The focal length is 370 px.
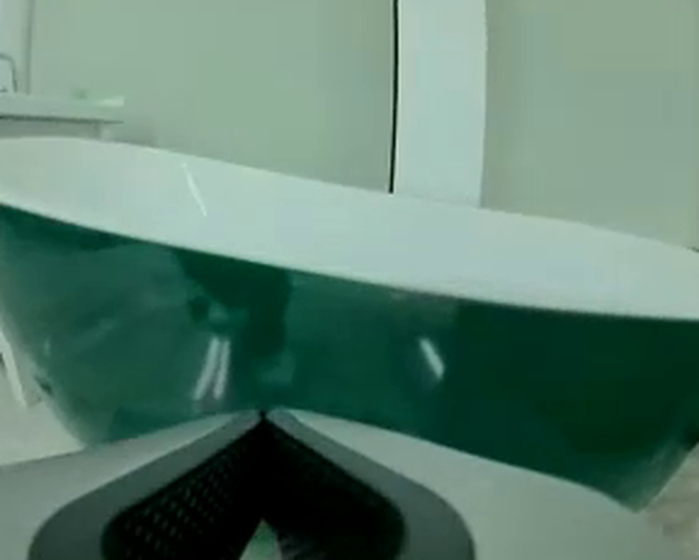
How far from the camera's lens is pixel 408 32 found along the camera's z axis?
741 mm

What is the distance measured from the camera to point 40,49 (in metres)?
0.896

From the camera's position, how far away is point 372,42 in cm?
80.4

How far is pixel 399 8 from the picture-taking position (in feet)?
2.369

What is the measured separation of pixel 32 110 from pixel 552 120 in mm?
1212

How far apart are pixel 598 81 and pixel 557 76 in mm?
107

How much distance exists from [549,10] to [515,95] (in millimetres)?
228

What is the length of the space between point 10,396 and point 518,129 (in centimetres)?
147.0

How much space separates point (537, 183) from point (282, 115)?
0.665 meters

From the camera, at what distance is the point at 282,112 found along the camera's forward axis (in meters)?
0.897

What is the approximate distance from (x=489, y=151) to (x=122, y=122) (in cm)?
100.6

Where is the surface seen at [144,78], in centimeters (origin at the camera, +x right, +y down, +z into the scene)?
(-61.0, -61.6, 90.1)

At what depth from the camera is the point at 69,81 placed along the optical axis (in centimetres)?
92.5

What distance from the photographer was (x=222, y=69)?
872mm

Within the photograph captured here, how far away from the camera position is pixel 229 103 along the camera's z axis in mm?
903

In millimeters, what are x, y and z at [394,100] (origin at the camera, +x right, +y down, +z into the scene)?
(122, -436, 846)

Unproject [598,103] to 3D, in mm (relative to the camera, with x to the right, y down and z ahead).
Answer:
(612, -400, 764)

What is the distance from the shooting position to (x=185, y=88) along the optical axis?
35.44 inches
